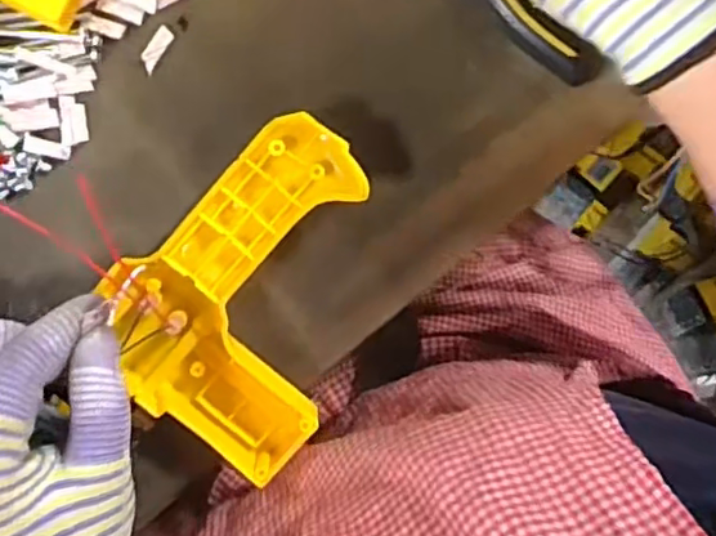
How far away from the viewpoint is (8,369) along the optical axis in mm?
273

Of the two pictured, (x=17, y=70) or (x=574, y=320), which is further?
(x=574, y=320)

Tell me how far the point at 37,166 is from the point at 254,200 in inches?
4.14

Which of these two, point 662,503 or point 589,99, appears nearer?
point 662,503

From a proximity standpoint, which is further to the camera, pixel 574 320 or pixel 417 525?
pixel 574 320

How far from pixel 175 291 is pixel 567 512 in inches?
7.96

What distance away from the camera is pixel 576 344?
0.463 metres

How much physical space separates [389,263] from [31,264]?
17.2 centimetres

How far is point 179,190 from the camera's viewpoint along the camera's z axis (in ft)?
1.161

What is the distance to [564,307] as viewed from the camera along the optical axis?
489 millimetres

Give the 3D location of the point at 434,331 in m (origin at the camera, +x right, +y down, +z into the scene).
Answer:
(0.047, 0.039, 0.454)

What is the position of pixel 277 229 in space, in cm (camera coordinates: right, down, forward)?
(-3.6, -1.7, 33.3)

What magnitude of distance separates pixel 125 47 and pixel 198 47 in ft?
0.111

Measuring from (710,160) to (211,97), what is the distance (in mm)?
227

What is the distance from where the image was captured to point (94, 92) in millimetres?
349

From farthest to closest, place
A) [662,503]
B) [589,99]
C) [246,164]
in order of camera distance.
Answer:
[589,99] > [246,164] > [662,503]

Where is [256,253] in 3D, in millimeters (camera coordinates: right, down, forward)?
(-46, -7, 335)

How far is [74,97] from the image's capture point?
0.348 meters

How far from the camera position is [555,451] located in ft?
0.879

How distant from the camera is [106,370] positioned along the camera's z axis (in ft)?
0.944

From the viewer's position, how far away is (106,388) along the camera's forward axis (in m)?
0.287

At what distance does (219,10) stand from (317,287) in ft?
0.463

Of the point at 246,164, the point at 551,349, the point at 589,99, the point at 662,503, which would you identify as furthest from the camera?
the point at 551,349
